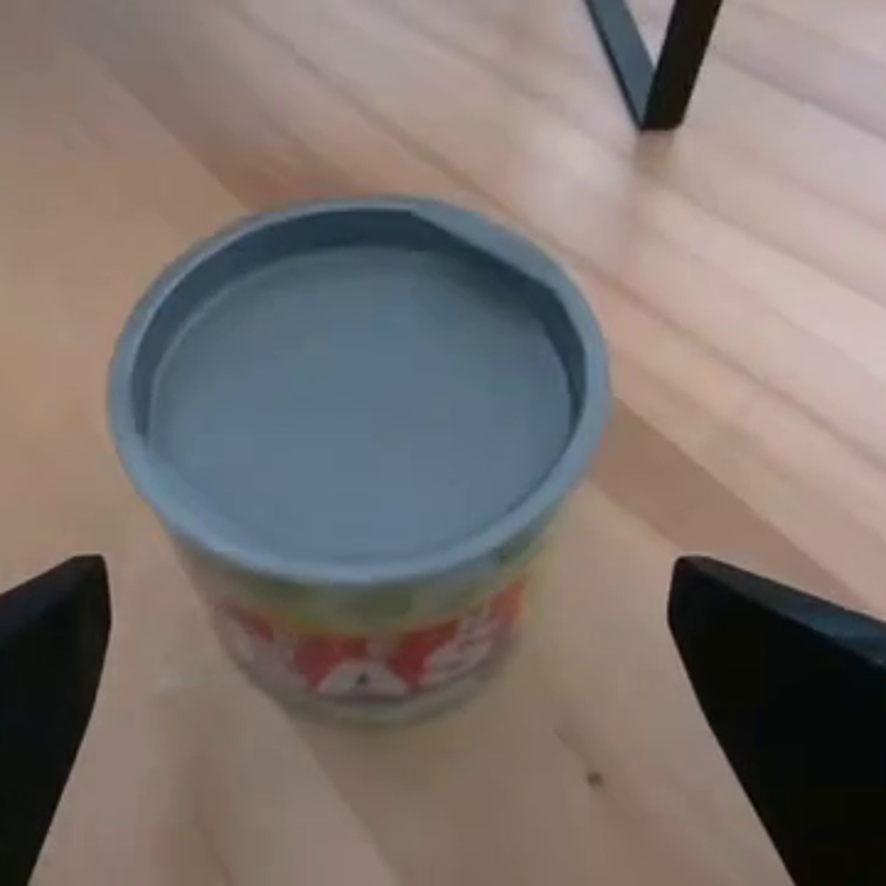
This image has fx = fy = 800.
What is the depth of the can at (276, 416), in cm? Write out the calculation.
Actual span ≈ 5.7 cm
Edge pixels: (116, 348), (544, 530)
Apparent span = sqrt((544 - 116)^2 + (530 - 348)^2) = 465 px
Distance from the camera = focal length * actual span / apparent span = 800 * 5.7 / 465 = 9.8 cm
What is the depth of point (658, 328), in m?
0.174
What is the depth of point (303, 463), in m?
0.097
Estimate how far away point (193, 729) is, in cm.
13.2
